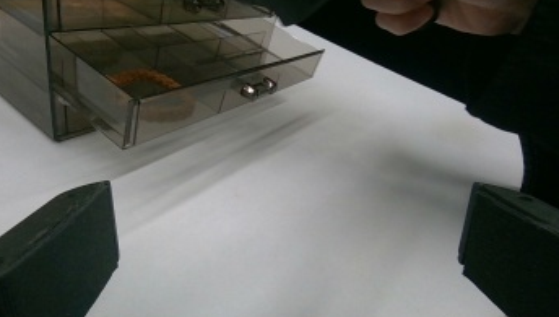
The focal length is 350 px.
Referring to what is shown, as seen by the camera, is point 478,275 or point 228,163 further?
point 228,163

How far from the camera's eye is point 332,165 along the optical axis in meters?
0.30

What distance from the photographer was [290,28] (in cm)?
62.5

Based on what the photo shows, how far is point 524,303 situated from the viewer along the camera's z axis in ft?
0.24

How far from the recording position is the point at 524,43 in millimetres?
234

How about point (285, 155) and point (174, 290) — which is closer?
point (174, 290)

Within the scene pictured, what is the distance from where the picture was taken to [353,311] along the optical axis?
0.19m

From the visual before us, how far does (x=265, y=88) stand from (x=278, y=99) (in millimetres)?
106

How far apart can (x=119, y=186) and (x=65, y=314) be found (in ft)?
0.50

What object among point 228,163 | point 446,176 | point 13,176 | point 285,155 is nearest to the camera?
point 13,176

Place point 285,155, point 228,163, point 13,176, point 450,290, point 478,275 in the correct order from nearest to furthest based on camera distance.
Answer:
point 478,275, point 13,176, point 450,290, point 228,163, point 285,155

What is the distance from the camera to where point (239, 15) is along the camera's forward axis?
316mm

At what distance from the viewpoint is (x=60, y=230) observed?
0.06 m

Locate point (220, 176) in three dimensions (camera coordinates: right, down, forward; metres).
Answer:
(-0.042, 0.013, 0.244)

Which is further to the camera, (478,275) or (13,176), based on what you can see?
(13,176)

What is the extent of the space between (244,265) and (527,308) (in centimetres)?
13.7

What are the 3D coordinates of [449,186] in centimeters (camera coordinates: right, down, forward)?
(15.6, 2.6, 33.4)

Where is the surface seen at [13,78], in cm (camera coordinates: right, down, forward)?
(-17.7, -5.3, 22.2)

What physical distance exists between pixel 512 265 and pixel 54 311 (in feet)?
0.30

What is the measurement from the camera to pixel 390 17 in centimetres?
25.7

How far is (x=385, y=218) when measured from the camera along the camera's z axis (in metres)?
0.26

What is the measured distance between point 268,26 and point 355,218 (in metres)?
0.22

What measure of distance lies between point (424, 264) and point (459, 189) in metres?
0.13
